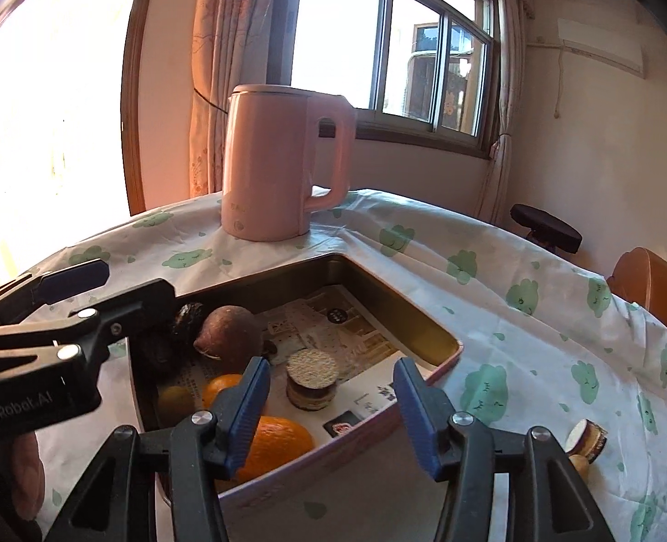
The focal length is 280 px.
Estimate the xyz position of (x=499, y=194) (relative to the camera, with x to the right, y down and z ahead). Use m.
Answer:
(1.315, -0.627, 1.903)

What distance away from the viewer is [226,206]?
14.87 inches

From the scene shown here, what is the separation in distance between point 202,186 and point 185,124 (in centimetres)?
24.5

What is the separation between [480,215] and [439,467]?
2.377 m

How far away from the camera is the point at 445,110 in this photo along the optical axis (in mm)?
1561

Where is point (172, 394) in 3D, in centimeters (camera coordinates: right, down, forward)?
(-10.0, 7.5, 14.0)

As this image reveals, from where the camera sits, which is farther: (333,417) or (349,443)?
(333,417)

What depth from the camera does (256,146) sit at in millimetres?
326

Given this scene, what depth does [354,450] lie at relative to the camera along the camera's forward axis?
0.128 meters

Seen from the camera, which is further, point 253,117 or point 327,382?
point 253,117

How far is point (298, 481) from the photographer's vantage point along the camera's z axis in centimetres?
10.8

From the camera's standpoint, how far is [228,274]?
0.974ft

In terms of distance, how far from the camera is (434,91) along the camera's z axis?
4.705ft

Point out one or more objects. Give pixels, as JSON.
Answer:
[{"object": "stray halved fruit", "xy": [586, 438]}]

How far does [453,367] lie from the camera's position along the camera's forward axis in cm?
16.9

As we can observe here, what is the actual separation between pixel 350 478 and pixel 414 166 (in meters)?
1.630

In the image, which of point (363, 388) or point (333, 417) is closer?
point (333, 417)

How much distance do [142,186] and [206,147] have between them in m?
0.285
